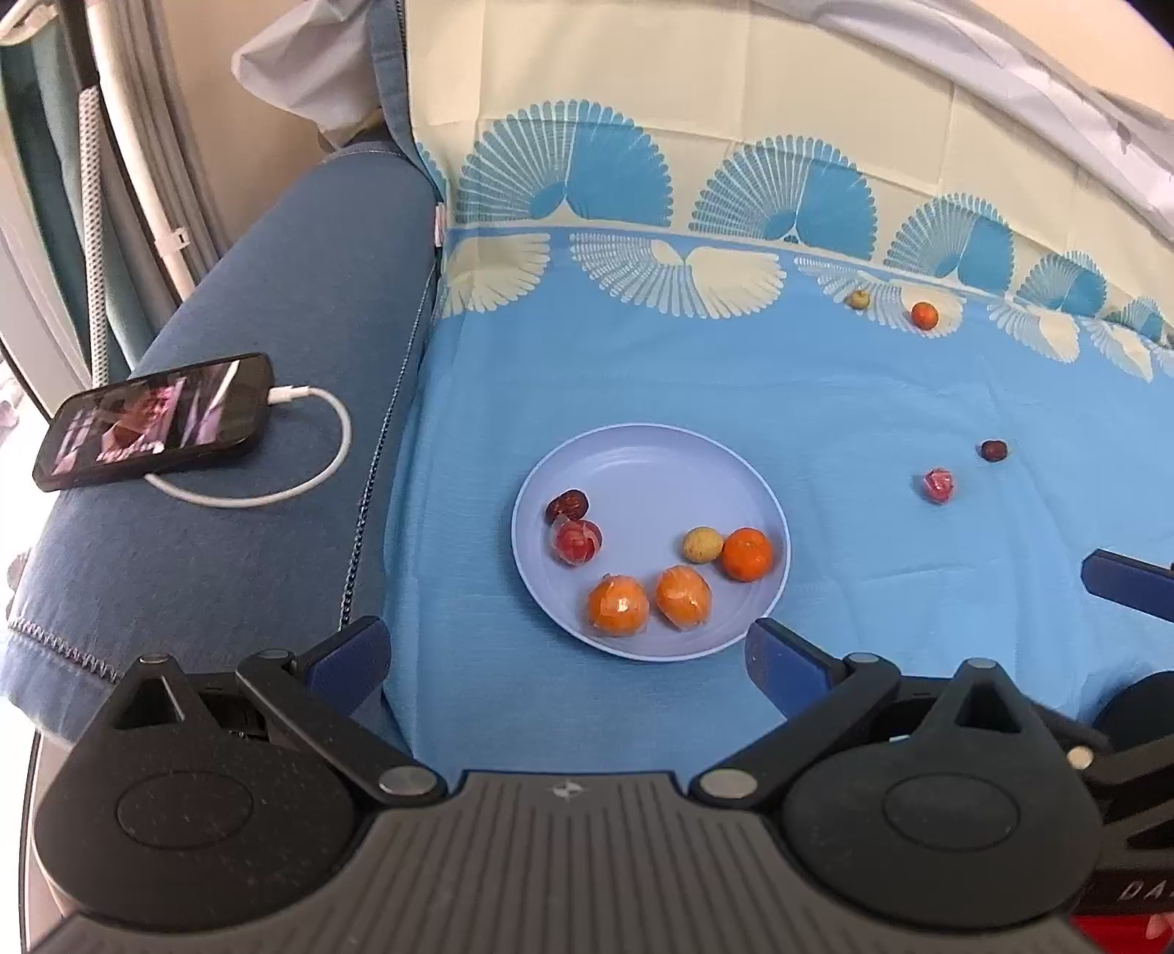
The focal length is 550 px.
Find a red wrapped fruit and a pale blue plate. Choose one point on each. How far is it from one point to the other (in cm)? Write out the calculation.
Red wrapped fruit: at (577, 541), depth: about 36.9 cm
Pale blue plate: at (646, 470), depth: about 43.3 cm
Difference in the image plane: about 7.6 cm
Depth difference = 43.3 - 36.9 = 6.4 cm
Distance = sqrt(difference in the image plane^2 + depth difference^2) = sqrt(7.6^2 + 6.4^2) = 9.9 cm
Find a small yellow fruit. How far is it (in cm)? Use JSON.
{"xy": [700, 545], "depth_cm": 37.6}
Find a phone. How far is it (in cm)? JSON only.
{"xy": [153, 422], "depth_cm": 23.6}
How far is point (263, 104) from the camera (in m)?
0.622
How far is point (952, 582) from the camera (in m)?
0.370
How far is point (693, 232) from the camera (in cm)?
64.0
